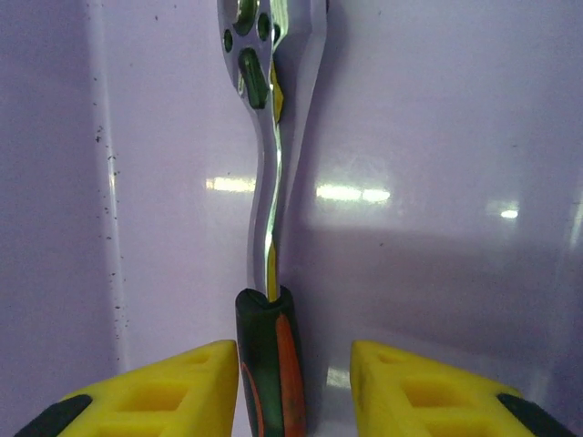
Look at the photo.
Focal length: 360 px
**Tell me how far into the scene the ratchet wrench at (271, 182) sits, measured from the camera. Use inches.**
3.4 inches or so.

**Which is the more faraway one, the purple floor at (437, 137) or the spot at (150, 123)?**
My answer is the spot at (150, 123).

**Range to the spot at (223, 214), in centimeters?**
Somewhere near 11.1 centimeters.

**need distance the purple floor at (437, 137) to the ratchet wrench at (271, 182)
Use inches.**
About 1.7 inches, straight-line.

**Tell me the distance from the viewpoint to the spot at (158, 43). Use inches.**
Depth: 4.2 inches.

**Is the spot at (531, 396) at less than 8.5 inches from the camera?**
yes

